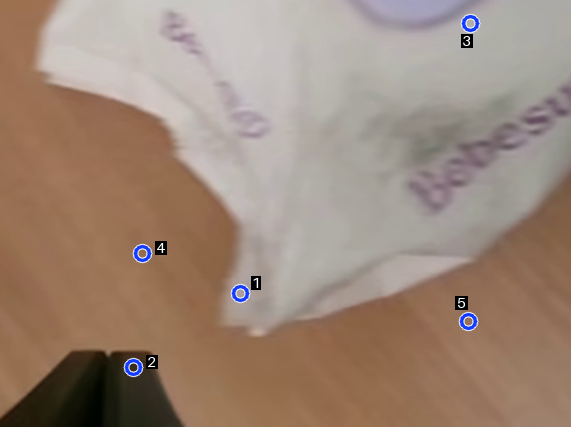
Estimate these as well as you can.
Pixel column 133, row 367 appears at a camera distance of 12cm.
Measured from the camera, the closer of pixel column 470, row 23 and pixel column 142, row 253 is pixel column 470, row 23.
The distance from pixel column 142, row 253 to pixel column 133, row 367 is 12cm.
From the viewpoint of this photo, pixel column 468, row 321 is 22cm away.
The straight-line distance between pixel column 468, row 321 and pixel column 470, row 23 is 9cm.
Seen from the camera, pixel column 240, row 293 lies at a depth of 19cm.
